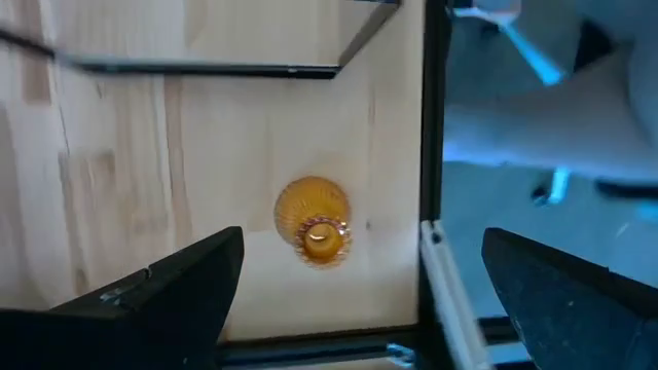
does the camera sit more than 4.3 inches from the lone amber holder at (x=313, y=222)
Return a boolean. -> True
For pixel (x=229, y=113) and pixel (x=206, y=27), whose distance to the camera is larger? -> Pixel (x=229, y=113)
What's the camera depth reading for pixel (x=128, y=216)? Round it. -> 11 inches
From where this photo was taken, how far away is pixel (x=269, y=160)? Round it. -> 12 inches
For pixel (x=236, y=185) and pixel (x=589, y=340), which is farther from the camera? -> Pixel (x=236, y=185)
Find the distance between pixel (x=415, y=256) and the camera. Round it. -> 13 inches
